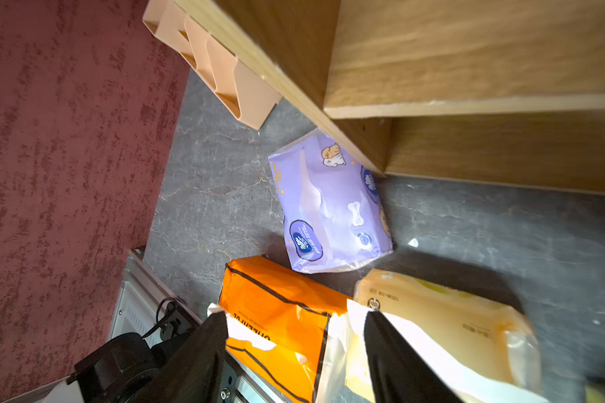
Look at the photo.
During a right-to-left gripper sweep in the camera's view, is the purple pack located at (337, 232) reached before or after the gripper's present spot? before
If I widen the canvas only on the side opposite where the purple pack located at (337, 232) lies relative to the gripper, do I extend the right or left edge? left
